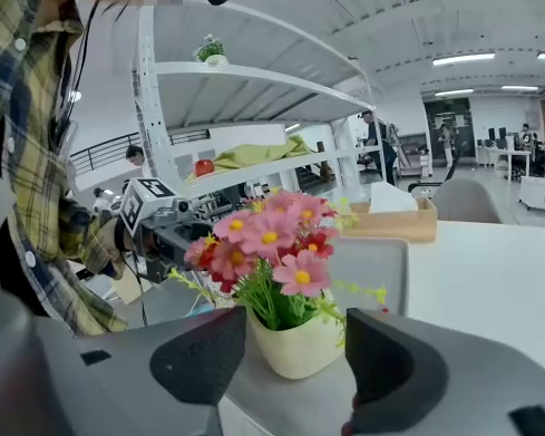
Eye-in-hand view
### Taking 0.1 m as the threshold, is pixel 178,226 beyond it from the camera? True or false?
true

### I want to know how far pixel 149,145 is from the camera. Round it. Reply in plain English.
Pixel 149,145 appears at a camera distance of 0.41 m.

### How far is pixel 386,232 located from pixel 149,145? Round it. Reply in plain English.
Measured point to point, pixel 386,232 and pixel 149,145 are 0.68 m apart.

